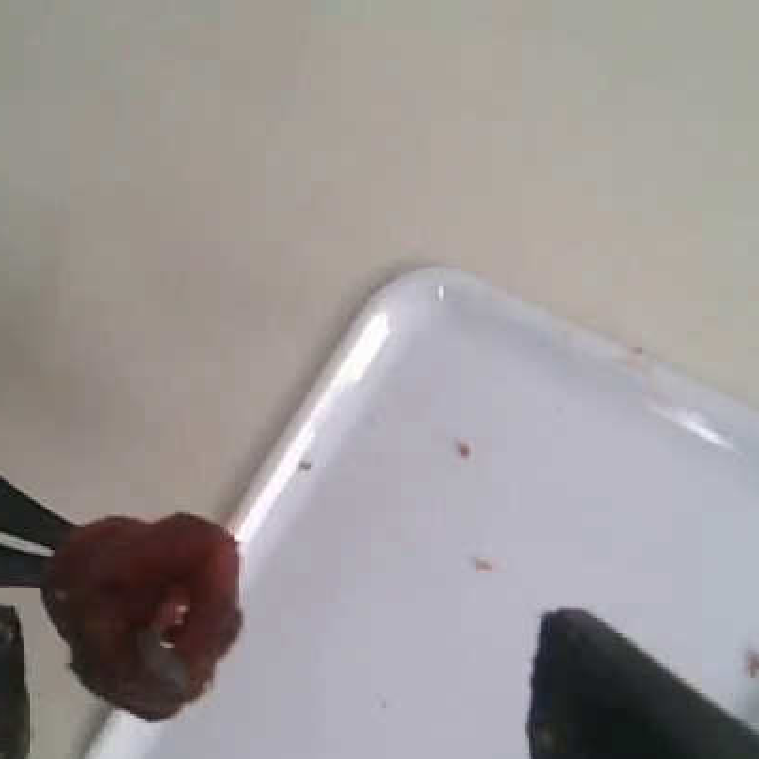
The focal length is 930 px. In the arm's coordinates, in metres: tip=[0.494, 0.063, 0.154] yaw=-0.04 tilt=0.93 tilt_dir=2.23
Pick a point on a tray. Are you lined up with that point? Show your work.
Tray: pixel (488, 466)
Going straight down, the gripper lands at: (689, 690)
Error right in the picture: about -0.054 m
Error up in the picture: about 0.069 m
Picture right, in the arm's axes = (cos(yaw), sin(yaw)) = (cos(-0.04), sin(-0.04)) = (0.999, -0.040)
Picture up, in the arm's axes = (-sin(yaw), cos(yaw)) = (0.040, 0.999)
Move = error right * picture right + error up * picture up = -0.054 * (0.999, -0.040) + 0.069 * (0.040, 0.999) = (-0.051, 0.071) m
New position = tip + move = (0.494, 0.063) + (-0.051, 0.071) = (0.443, 0.134) m
Distance to move = sqrt((-0.051)^2 + 0.071^2) = 0.087 m
Lined up (within 0.02 m)? 0.087 >= 0.02, so no
